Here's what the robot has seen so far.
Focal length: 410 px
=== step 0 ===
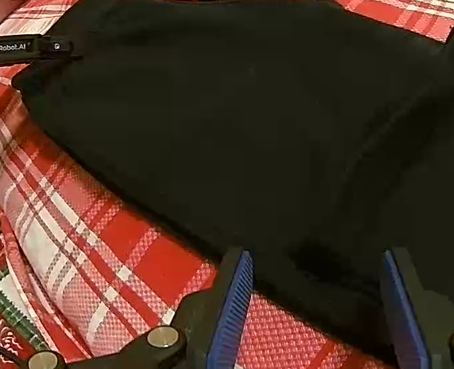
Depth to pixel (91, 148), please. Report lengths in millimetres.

Depth: 256 millimeters.

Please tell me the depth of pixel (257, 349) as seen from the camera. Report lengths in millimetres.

Looks like 159 millimeters.

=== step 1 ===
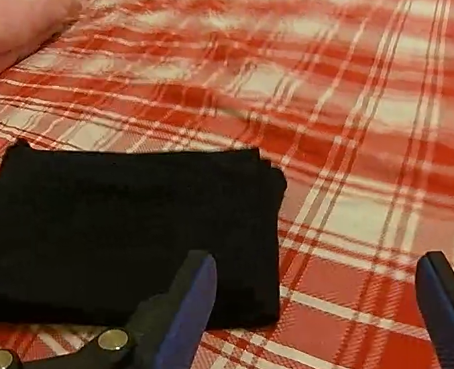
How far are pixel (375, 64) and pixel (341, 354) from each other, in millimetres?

Somewhere around 379 millimeters.

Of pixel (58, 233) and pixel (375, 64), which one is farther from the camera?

The more distant is pixel (375, 64).

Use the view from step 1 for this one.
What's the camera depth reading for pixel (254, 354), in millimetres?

It's 250 millimeters away.

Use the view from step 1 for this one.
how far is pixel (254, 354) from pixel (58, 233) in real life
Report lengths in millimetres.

186 millimeters

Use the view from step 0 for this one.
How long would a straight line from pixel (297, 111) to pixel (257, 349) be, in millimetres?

It comes to 115 millimeters.

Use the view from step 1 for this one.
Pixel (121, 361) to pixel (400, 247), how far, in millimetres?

Estimated: 252 millimeters.

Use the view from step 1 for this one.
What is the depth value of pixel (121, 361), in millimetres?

77 millimeters from the camera.

